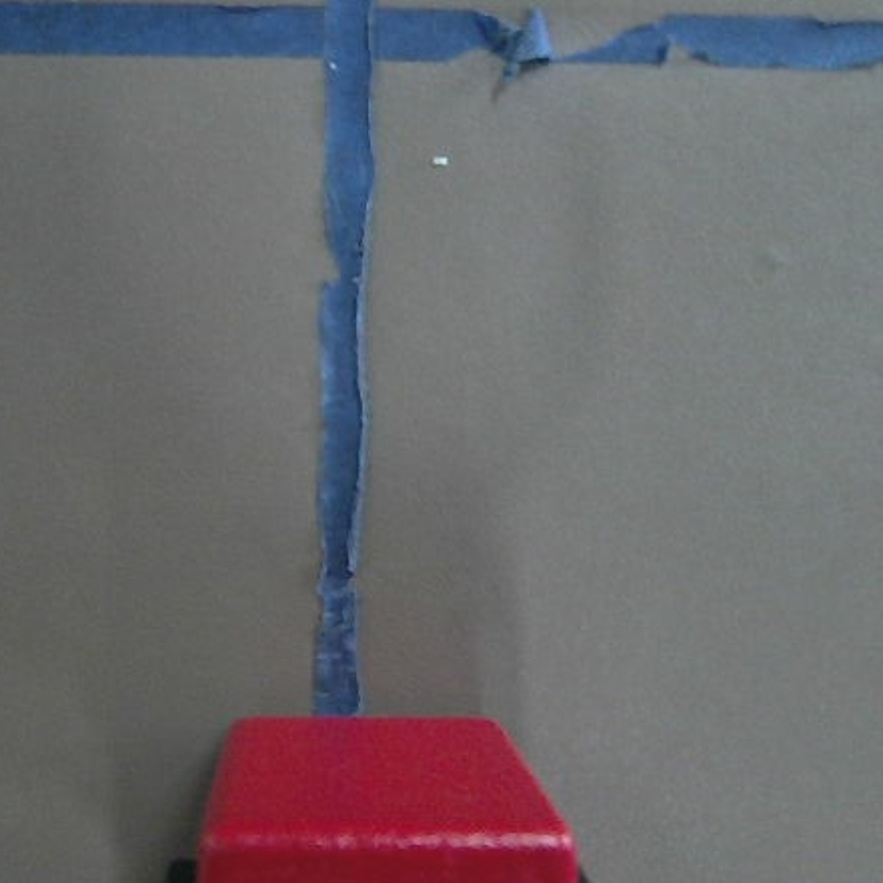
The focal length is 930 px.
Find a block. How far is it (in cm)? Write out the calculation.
Position in the image: (323, 797)
Edge pixels: (211, 799), (547, 799)
Size in the image = 547 - 211 = 336 px
True size ≈ 4.9 cm
Distance = focal length * true size / size in the image = 930 * 4.9 / 336 = 13.6 cm
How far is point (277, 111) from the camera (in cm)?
17.7
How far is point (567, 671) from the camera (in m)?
0.177
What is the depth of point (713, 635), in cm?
17.8
